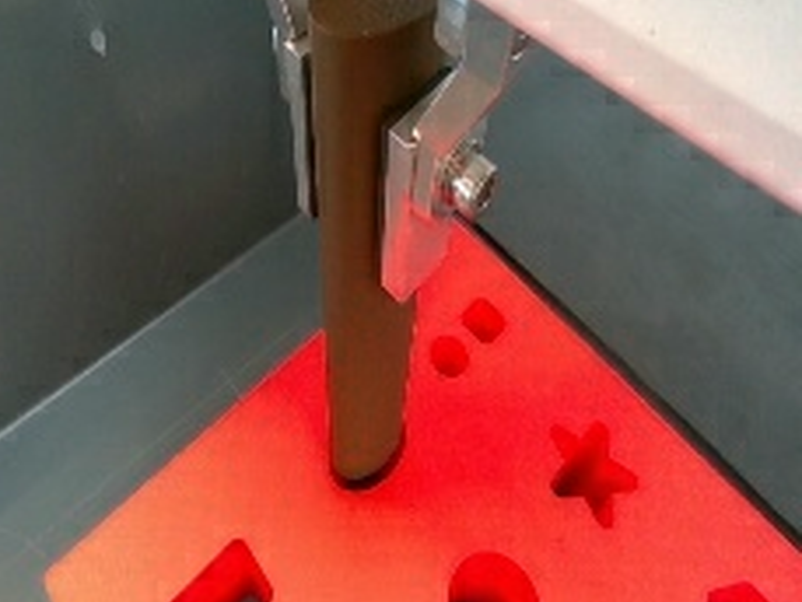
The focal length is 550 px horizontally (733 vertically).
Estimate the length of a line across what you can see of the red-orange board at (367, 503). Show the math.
True size ~ 25.1 cm
Opposite edges: (127, 503), (744, 503)
Size in the image = 744 - 127 = 617 px
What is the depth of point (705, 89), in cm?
6.2
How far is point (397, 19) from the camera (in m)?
0.108
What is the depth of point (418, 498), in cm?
22.0
